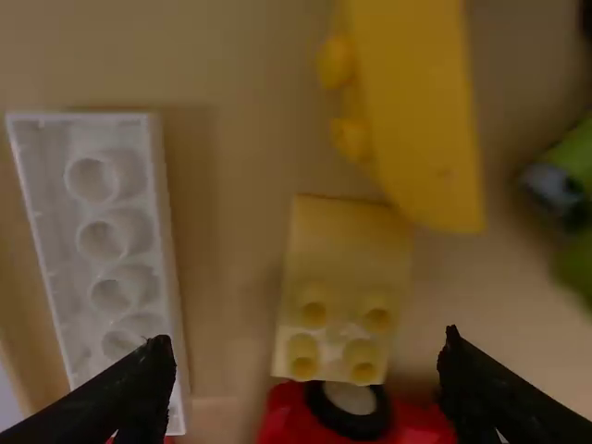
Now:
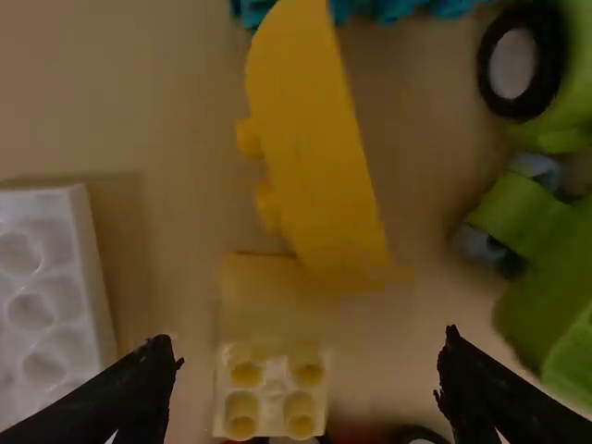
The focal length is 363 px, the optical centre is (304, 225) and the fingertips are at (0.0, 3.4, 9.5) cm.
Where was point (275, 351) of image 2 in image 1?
[342, 293]
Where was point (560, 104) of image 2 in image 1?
out of view
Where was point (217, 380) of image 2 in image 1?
[280, 320]
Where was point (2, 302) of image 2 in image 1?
[75, 228]
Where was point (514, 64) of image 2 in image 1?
out of view
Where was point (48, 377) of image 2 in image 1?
[113, 307]
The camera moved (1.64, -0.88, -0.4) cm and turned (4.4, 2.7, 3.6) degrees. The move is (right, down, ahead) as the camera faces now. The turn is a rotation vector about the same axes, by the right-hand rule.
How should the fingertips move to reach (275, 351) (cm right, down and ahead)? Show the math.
Same point in image 1: (342, 293)
Lens distortion: small
Without the rotation = (342, 293) rotated by (-4.4, -2.7, -3.6) degrees = (330, 320)
Parallax in x = 330 − 275 = 55 px
Pixels from centre = 330 − 304 = 26 px
Depth = (focal length × move right − pixels from centre × move ahead) ÷ parallax = (363 × 1.64 − 26 × (-0.4)) ÷ 55 = (595.32 − (-10.4)) ÷ 55 = 605.72 ÷ 55 = 11.0 cm
Right of the camera = (x − centre x) × depth ÷ focal length = (275 − 304) × 11.0 ÷ 363 = -0.9 cm
Down from the camera = (y − centre y) × depth ÷ focal length = (351 − 225) × 11.0 ÷ 363 = 3.8 cm
Offset = (right, down, depth) − fingertips = (-0.9, 3.8, 11.0) − (0.0, 3.4, 9.5) = (-0.9, 0.4, 1.5) cm
Between the fingers? maybe
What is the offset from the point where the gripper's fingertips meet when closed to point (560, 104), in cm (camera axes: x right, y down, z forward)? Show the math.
Same point in image 1: out of view, so can't triangulate
Estimated depth ≈ 8.4 cm
Right of the camera = (x − centre x) × depth ÷ focal length = (560 − 304) × 8.4 ÷ 363 = 5.9 cm
Down from the camera = (y − centre y) × depth ÷ focal length = (104 − 225) × 8.4 ÷ 363 = -2.8 cm
Offset = (right, down, depth) − fingertips = (5.9, -2.8, 8.4) − (0.0, 3.4, 9.5) = (5.9, -6.2, -1.1) cm
Between the fingers? no
